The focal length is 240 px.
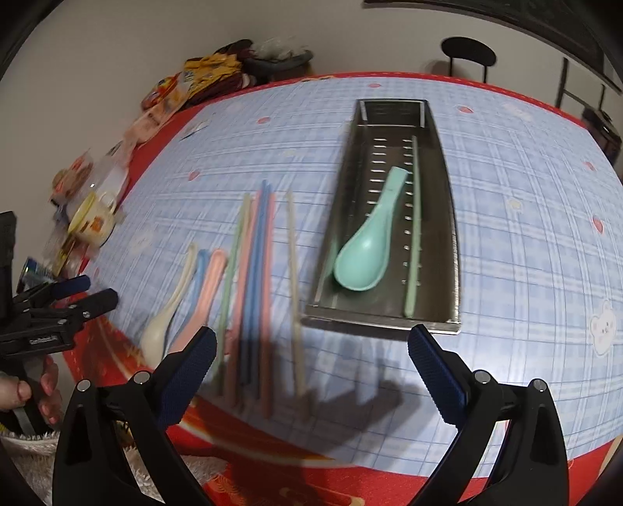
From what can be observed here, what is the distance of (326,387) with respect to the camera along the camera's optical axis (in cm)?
15.7

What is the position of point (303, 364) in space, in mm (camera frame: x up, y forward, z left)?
(-80, 168, 5)

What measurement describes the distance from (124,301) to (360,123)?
392 mm

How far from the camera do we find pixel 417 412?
129 mm

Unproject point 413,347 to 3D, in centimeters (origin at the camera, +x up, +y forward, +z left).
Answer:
(-4.2, 10.0, -4.9)

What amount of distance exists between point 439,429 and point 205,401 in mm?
191

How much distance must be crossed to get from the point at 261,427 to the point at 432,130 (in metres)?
0.318

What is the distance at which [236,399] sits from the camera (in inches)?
6.53

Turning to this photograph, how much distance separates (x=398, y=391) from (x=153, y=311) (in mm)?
266

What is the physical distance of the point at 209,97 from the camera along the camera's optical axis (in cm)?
67.7

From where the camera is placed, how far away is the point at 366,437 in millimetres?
130

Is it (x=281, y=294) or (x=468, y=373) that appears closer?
(x=468, y=373)

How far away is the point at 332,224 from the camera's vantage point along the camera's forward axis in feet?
0.570

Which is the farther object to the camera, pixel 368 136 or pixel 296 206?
pixel 368 136

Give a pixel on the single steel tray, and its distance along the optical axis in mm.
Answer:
(389, 108), 259 mm

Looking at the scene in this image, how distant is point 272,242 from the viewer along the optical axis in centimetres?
23.2

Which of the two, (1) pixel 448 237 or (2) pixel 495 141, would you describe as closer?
(1) pixel 448 237

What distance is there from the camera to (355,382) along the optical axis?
0.153m
